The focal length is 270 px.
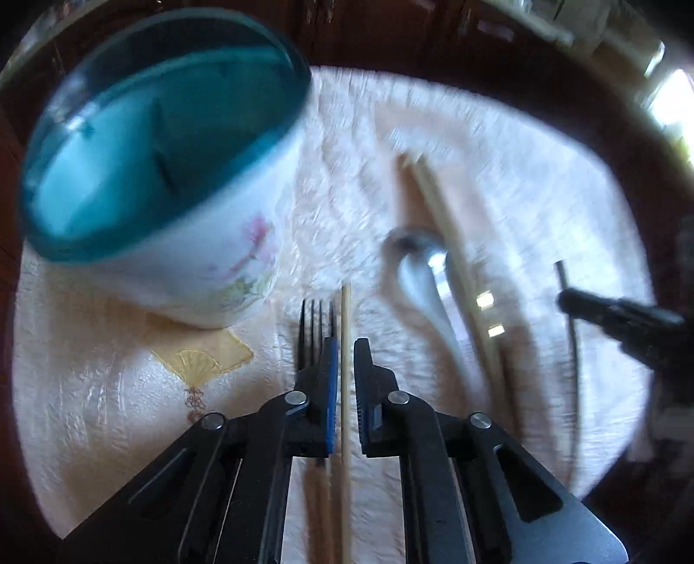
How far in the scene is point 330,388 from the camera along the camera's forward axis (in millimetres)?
91

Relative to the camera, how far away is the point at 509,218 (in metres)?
0.22

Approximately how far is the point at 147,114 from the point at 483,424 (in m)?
0.19

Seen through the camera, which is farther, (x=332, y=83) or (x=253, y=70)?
(x=332, y=83)

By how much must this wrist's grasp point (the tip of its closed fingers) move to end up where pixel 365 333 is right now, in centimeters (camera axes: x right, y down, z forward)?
(1.3, -0.5, 3.0)

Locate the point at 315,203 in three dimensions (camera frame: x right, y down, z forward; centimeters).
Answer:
(-2.1, -6.0, 19.3)

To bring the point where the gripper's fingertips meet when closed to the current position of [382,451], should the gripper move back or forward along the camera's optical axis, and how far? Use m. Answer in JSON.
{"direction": "back", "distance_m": 0.061}

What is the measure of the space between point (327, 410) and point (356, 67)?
85.5 cm

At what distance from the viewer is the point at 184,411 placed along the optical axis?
0.12m

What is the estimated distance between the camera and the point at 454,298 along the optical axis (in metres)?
0.17

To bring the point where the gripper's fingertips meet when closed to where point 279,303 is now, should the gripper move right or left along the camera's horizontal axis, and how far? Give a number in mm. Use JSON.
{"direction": "left", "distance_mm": 39}

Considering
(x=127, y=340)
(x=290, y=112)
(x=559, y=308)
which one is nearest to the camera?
(x=290, y=112)

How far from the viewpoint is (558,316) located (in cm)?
18.7

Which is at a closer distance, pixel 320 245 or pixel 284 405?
pixel 284 405

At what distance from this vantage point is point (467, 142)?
0.22 m

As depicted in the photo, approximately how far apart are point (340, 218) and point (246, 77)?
120mm

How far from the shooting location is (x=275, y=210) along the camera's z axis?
8.4 centimetres

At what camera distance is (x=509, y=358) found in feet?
0.55

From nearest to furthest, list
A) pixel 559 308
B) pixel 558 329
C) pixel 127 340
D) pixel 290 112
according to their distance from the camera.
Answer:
pixel 290 112, pixel 127 340, pixel 559 308, pixel 558 329

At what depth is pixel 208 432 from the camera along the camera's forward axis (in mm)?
63

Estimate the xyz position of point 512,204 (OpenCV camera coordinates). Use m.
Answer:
(0.176, -0.083, 0.229)

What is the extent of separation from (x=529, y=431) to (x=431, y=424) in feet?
0.50

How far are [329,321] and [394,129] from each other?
0.18m

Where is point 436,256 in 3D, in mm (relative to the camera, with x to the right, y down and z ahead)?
(67, -20, 184)

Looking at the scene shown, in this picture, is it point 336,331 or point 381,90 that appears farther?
point 381,90

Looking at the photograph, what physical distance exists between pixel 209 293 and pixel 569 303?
227mm

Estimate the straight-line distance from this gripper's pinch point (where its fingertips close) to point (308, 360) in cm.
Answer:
2.9
